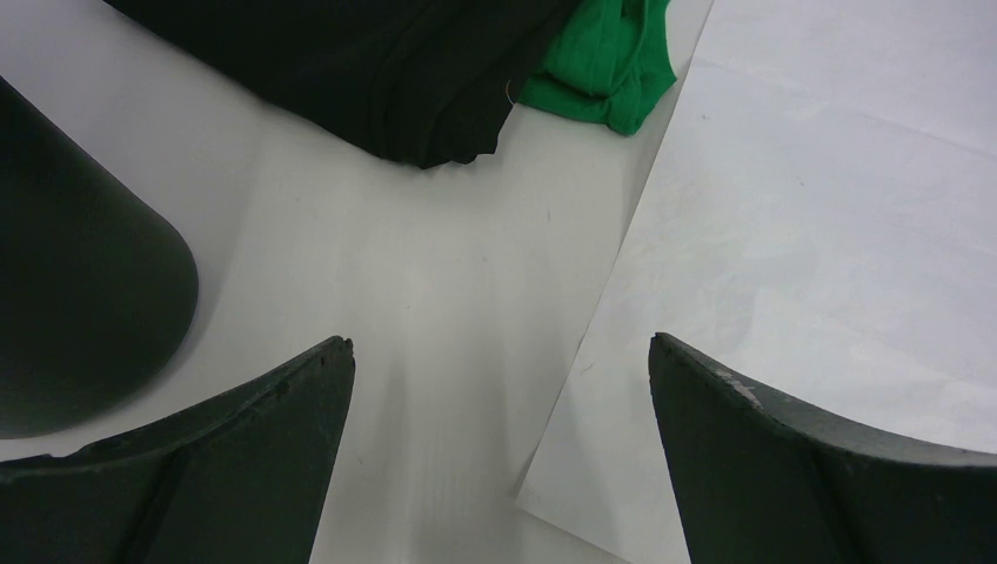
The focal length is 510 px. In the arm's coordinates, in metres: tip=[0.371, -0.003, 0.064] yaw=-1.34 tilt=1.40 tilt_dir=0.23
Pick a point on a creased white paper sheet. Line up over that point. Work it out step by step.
Creased white paper sheet: at (808, 259)
Spot straight below the gripper: (499, 397)
Offset right in the image: about 0.138 m
Offset up in the image: about 0.062 m
Image right, in the arm's axes = (cos(yaw), sin(yaw)) = (cos(-1.34), sin(-1.34)) = (0.229, -0.973)
Image up, in the arm's axes = (-sin(yaw), cos(yaw)) = (0.973, 0.229)
Move = offset right * image right + offset up * image up = 0.138 * (0.229, -0.973) + 0.062 * (0.973, 0.229) = (0.092, -0.120) m
Target = tip + move = (0.371, -0.003) + (0.092, -0.120) = (0.463, -0.123) m
Distance to move = sqrt(0.092^2 + (-0.120)^2) = 0.151 m
Lined up to begin with (within 0.02 m)? 0.151 >= 0.02, so no
